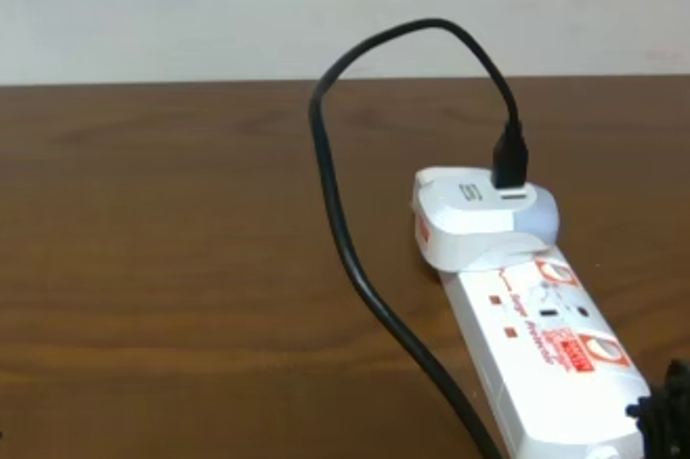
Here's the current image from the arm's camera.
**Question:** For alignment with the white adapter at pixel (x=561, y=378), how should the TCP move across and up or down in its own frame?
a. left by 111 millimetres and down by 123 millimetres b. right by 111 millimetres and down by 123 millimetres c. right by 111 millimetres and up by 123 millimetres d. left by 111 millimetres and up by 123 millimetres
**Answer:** b

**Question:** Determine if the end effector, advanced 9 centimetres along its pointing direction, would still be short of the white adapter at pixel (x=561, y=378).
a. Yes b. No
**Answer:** a

